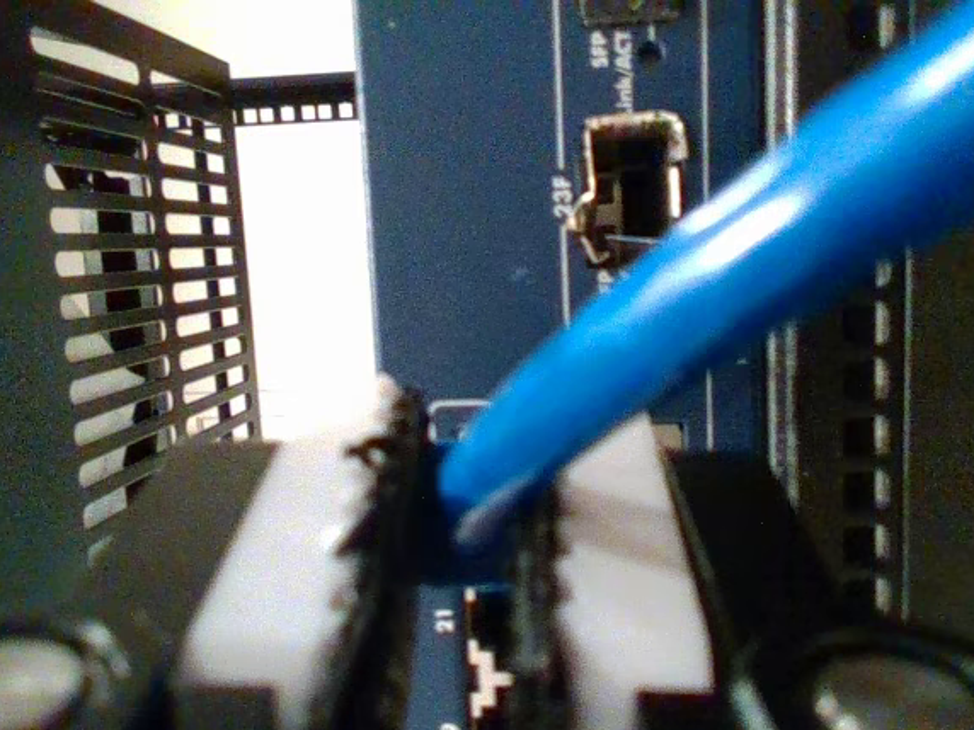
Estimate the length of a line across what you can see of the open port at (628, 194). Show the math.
Real span ~ 1.1 cm
Edge pixels: (584, 186), (683, 204)
Span in pixels = sqrt((683 - 584)**2 + (204 - 186)**2) = 101 px
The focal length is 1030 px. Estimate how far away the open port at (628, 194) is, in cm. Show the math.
Distance from the camera = focal length * real span / span in pixels = 1030 * 1.1 / 101 = 11.2 cm
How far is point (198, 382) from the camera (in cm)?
48.9
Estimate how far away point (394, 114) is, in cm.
12.1
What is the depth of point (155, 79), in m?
0.47
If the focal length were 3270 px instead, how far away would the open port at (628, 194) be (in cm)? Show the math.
Distance from the camera = focal length * real span / span in pixels = 3270 * 1.1 / 101 = 35.6 cm
